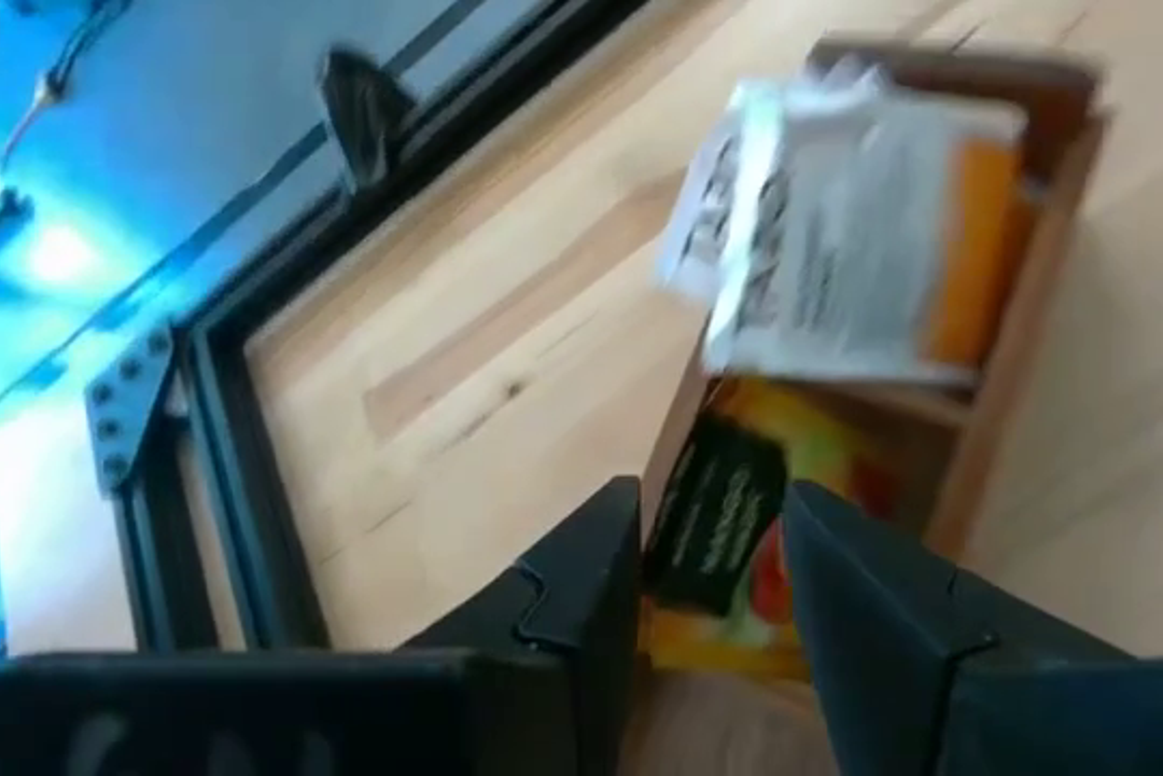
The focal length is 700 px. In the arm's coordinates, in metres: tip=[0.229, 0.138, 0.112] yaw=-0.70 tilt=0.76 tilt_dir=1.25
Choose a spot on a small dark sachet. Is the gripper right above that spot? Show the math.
Small dark sachet: at (713, 518)
Going straight down, the gripper lands at: (818, 576)
Gap right in the picture ≈ -0.016 m
Gap up in the picture ≈ 0.009 m
Picture right, in the arm's axes = (cos(yaw), sin(yaw)) = (cos(-0.70), sin(-0.70)) = (0.765, -0.644)
Picture up, in the arm's axes = (-sin(yaw), cos(yaw)) = (0.644, 0.765)
Move = gap right × picture right + gap up × picture up = -0.016 × (0.765, -0.644) + 0.009 × (0.644, 0.765) = (-0.006, 0.017) m
New position = tip + move = (0.229, 0.138) + (-0.006, 0.017) = (0.223, 0.155) m
Length of the move = √((-0.006)² + 0.017²) = 0.018 m
Lined up (within 0.02 m)? 0.018 < 0.02, so yes
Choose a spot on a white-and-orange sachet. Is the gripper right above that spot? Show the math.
White-and-orange sachet: at (849, 225)
Going straight down, the gripper lands at: (818, 576)
Gap right in the picture ≈ 0.023 m
Gap up in the picture ≈ 0.069 m
Picture right, in the arm's axes = (cos(yaw), sin(yaw)) = (cos(-0.70), sin(-0.70)) = (0.765, -0.644)
Picture up, in the arm's axes = (-sin(yaw), cos(yaw)) = (0.644, 0.765)
Move = gap right × picture right + gap up × picture up = 0.023 × (0.765, -0.644) + 0.069 × (0.644, 0.765) = (0.062, 0.038) m
New position = tip + move = (0.229, 0.138) + (0.062, 0.038) = (0.291, 0.176) m
Length of the move = √(0.062² + 0.038²) = 0.073 m
Lined up (within 0.02 m)? 0.073 ≥ 0.02, so no
